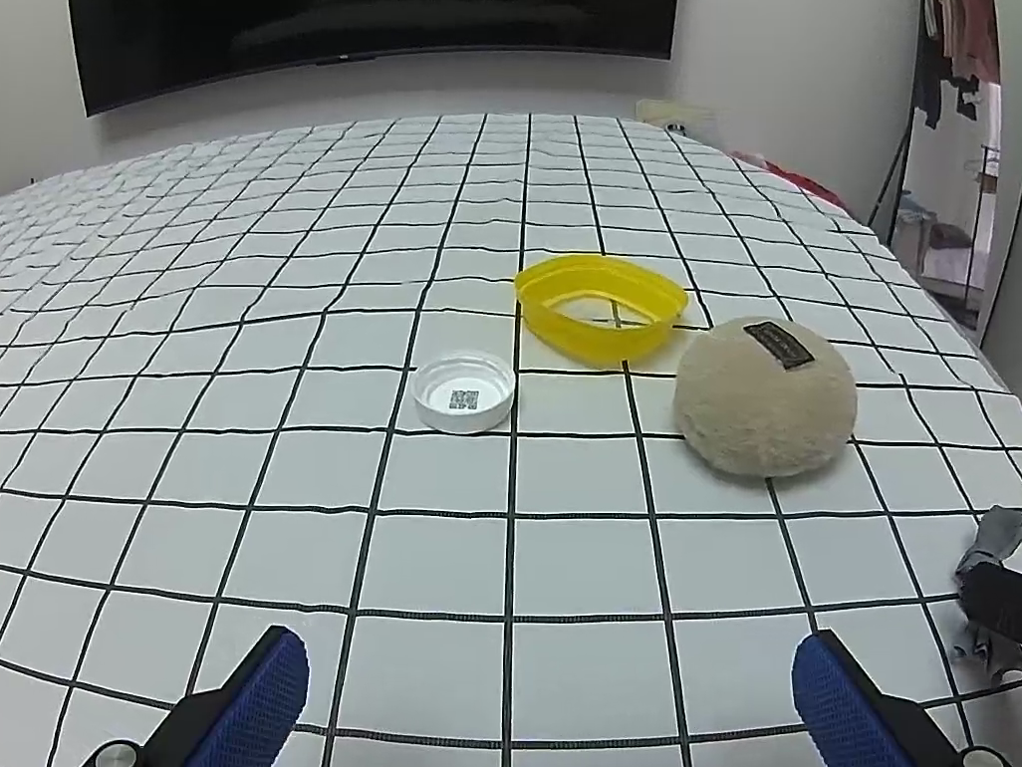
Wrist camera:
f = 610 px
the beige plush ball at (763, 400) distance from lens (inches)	7.6
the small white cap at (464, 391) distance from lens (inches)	9.5
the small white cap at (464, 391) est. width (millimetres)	41
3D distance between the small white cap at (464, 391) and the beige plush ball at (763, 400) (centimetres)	11.6
